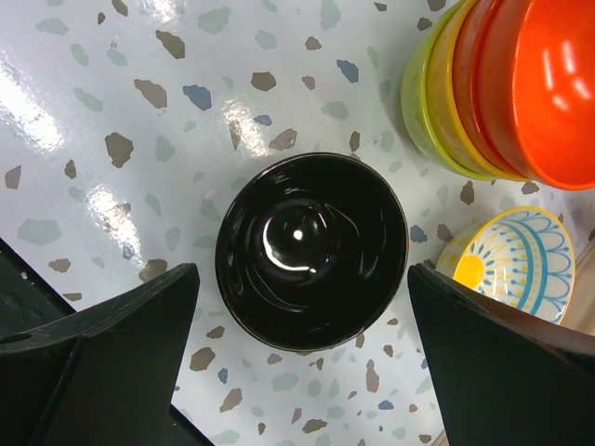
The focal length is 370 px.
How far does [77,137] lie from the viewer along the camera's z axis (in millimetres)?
206

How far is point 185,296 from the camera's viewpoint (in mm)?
134

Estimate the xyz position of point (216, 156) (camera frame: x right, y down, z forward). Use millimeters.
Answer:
(-56, -46, 232)

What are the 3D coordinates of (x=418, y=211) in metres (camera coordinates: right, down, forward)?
(0.090, -0.014, 0.289)

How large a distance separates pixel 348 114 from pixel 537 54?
115mm

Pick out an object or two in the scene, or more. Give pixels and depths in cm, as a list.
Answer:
- black bowl (312,251): 24.7 cm
- cream bowl (506,266): 30.9 cm

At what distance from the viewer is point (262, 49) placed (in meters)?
0.230

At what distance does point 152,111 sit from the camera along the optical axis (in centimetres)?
21.6

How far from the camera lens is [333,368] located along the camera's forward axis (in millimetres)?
288

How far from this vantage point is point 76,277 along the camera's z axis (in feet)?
0.716

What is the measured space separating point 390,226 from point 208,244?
11.7 centimetres

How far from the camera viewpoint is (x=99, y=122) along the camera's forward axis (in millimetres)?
209

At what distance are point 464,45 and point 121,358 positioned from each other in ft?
0.627

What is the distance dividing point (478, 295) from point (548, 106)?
5.61 inches

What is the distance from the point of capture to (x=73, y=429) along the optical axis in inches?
2.84

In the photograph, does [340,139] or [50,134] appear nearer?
[50,134]

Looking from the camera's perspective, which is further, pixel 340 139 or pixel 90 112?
pixel 340 139
